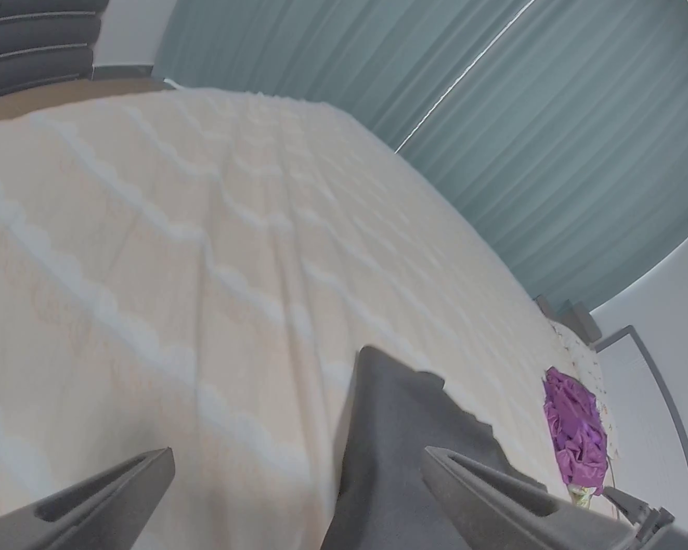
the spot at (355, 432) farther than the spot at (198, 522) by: 0.066 m
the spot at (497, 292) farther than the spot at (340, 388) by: 0.549 m
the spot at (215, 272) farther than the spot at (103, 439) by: 0.094 m
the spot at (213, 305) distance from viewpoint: 0.141 m
